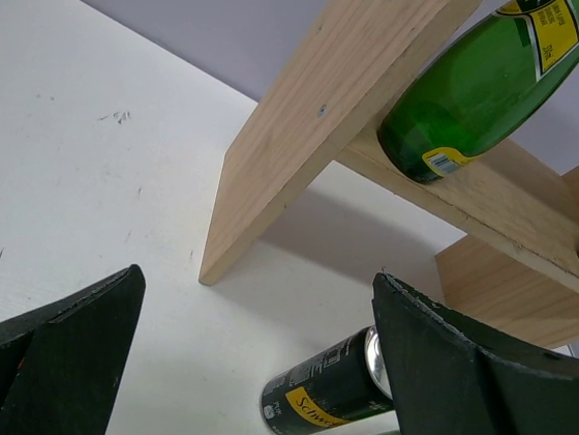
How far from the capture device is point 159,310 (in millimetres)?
353

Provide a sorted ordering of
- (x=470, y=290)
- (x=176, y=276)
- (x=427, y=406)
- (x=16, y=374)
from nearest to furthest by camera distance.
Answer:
(x=16, y=374) → (x=427, y=406) → (x=176, y=276) → (x=470, y=290)

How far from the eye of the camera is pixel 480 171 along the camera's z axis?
1.223ft

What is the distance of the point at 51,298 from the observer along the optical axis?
308mm

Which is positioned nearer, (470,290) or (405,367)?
(405,367)

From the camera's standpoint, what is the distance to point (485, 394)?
0.071m

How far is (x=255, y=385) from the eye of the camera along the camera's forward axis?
366 millimetres

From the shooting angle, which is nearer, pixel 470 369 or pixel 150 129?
pixel 470 369

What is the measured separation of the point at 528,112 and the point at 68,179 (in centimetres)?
37.3

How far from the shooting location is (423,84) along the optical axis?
0.262 meters

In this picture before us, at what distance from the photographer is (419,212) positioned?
712 mm

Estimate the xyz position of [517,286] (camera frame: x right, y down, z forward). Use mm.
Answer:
(292, 88, 525)

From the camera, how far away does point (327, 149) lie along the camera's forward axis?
10.36 inches

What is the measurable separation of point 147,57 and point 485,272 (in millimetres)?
548

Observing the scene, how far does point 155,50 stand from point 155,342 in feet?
1.328

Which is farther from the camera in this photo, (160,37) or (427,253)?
(427,253)

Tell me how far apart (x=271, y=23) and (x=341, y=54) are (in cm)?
30.2

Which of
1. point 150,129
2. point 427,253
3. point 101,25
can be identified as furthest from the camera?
point 427,253

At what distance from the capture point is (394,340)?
12.2cm

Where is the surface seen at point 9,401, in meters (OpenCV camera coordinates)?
(-0.053, 0.035, 0.072)

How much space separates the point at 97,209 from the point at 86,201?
0.013 metres

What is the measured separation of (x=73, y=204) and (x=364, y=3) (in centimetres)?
29.5

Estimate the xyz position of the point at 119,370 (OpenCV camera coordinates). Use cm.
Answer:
(-5.4, 4.9, 12.5)
